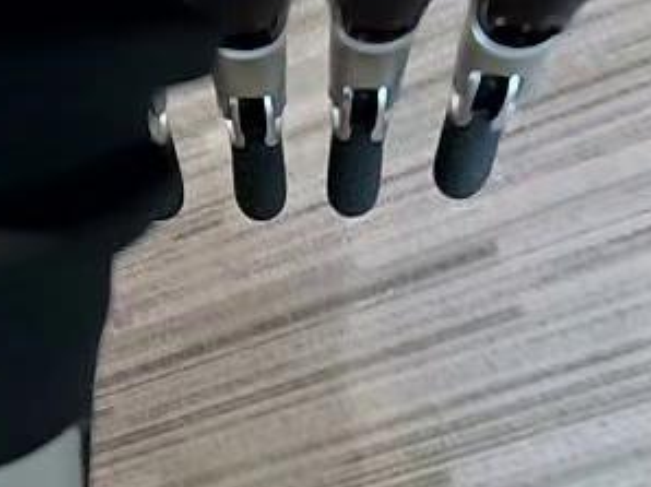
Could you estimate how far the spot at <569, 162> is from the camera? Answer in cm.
72.9 cm, roughly.

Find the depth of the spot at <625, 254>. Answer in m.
Maybe 0.680 m.

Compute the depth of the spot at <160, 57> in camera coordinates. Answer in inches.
It's about 2.5 in away.

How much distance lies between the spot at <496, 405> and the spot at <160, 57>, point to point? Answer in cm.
I get 61.6 cm.

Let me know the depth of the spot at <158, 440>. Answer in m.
That's 0.662 m.

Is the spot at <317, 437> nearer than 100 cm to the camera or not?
Yes

